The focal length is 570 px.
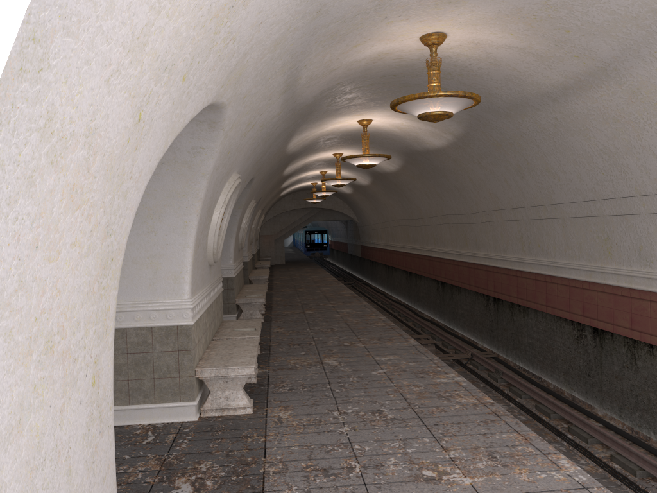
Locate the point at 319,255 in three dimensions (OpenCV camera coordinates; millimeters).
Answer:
(-783, 729, 47863)

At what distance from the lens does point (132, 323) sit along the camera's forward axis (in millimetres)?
5674

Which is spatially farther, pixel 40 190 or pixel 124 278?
pixel 124 278

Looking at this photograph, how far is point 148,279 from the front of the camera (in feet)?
18.7

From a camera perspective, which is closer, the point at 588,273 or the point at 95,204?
the point at 95,204

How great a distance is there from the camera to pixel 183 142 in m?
4.99

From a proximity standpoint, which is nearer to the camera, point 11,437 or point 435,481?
point 11,437

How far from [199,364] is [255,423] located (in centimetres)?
90

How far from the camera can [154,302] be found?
5.68m

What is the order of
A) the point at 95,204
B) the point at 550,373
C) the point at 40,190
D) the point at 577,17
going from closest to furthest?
the point at 40,190 → the point at 95,204 → the point at 577,17 → the point at 550,373

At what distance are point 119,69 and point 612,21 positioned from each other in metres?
4.84

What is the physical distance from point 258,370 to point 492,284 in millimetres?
6656

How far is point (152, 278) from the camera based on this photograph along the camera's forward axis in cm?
569

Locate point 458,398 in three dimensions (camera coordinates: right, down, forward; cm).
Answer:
(142, 165, 620)

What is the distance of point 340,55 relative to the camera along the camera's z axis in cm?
617

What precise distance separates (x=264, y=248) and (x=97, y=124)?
97.9ft

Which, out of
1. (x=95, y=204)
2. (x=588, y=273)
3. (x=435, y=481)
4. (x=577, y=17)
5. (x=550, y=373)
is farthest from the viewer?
(x=550, y=373)

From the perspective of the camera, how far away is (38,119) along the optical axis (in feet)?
5.45

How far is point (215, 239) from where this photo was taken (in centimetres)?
689

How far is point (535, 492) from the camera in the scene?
3.99 metres

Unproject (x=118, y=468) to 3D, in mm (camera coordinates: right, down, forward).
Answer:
(-1705, 1804, 4617)

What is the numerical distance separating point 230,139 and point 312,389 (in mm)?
3100

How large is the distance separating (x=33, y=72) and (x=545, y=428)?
8.46 metres
